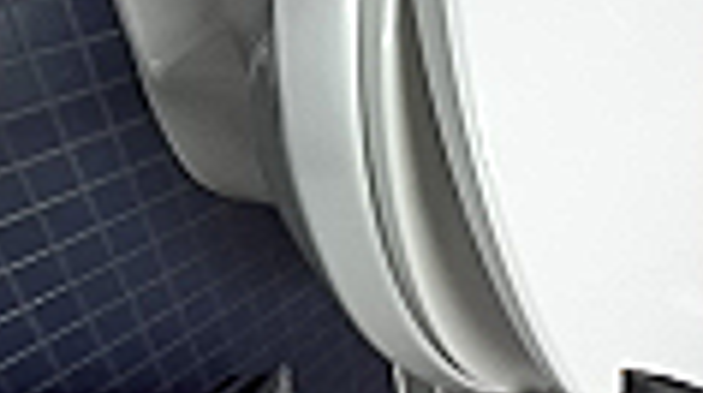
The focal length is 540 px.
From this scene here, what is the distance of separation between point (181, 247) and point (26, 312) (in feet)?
0.599

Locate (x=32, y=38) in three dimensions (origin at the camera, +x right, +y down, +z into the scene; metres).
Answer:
(-0.322, -0.160, 0.533)

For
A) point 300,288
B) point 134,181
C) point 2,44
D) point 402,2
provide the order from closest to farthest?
point 402,2 < point 2,44 < point 134,181 < point 300,288

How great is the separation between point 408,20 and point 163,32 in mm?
400

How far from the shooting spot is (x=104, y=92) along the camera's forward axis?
585 mm

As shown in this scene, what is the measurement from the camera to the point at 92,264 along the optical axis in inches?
24.04

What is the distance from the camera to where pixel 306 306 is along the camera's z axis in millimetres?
863

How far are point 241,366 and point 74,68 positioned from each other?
0.469m

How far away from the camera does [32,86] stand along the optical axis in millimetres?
540

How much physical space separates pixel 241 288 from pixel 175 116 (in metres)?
0.278

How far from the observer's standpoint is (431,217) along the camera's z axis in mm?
312

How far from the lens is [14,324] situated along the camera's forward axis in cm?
56.6

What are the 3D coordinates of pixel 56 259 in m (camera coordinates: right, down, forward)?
(-0.322, 0.068, 0.583)

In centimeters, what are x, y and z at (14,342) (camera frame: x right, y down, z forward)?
(-35.7, 15.5, 56.8)

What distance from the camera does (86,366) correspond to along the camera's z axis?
0.628 meters

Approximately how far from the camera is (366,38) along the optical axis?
27.9cm

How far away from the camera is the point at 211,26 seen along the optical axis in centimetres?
62.4

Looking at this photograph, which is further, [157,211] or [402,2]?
[157,211]

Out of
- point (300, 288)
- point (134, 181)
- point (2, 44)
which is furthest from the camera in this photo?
point (300, 288)

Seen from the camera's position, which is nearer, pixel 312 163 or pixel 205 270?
pixel 312 163

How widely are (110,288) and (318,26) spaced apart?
1.592ft

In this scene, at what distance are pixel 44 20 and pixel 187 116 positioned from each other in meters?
0.167

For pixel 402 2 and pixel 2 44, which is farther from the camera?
pixel 2 44
